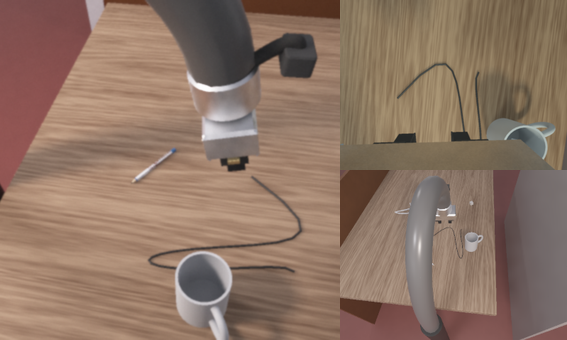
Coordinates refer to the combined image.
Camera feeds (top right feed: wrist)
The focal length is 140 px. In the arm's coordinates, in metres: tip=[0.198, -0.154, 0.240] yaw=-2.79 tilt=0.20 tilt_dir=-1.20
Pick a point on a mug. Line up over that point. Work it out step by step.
Mug: pixel (523, 134)
Going straight down, the gripper lands at: (438, 118)
Error right in the picture ≈ 0.162 m
Error up in the picture ≈ -0.032 m
Picture right, in the arm's axes = (cos(yaw), sin(yaw)) = (cos(-2.79), sin(-2.79)) = (-0.939, -0.344)
Picture up, in the arm's axes = (-sin(yaw), cos(yaw)) = (0.344, -0.939)
Move = error right * picture right + error up * picture up = 0.162 * (-0.939, -0.344) + (-0.032) * (0.344, -0.939) = (-0.163, -0.026) m
New position = tip + move = (0.198, -0.154) + (-0.163, -0.026) = (0.035, -0.180) m
Length of the move = sqrt((-0.163)^2 + (-0.026)^2) = 0.165 m
Lined up to begin with (within 0.02 m)? 0.165 >= 0.02, so no
